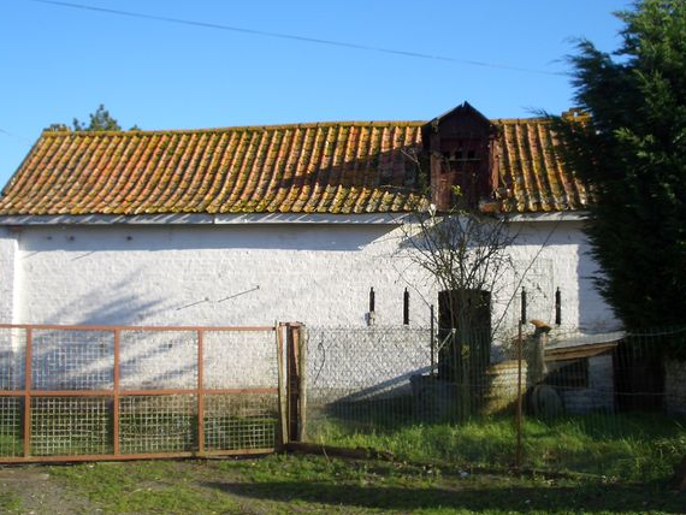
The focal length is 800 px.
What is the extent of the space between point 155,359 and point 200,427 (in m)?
4.92

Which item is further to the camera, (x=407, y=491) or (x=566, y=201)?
(x=566, y=201)

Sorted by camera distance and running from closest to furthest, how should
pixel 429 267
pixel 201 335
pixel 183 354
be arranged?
1. pixel 201 335
2. pixel 429 267
3. pixel 183 354

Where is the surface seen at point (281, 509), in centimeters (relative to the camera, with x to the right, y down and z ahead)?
(-62, 252, 803)

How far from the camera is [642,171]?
31.3ft

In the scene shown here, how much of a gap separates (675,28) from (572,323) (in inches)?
238

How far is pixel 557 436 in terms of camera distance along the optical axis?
32.7 feet

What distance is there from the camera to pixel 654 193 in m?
9.38

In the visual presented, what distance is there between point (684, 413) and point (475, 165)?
598cm

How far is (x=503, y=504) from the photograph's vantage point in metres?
7.96

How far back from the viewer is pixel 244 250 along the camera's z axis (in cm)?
1490

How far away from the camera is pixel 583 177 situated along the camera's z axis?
10517 mm

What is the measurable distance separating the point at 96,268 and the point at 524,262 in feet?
26.3

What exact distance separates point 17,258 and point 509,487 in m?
10.9

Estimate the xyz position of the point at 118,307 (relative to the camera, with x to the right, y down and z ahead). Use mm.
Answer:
(-4270, 949, 15171)

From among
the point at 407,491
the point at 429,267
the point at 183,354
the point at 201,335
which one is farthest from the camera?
the point at 183,354

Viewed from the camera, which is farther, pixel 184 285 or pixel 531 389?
pixel 184 285

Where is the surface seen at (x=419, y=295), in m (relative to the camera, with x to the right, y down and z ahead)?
(1.38, 0.69, 14.45)

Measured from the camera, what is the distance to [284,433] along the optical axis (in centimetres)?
1056

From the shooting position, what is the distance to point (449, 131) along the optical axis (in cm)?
1519

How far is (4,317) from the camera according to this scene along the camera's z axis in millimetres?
15218

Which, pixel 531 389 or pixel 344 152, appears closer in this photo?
pixel 531 389

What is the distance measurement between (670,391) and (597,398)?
110 cm
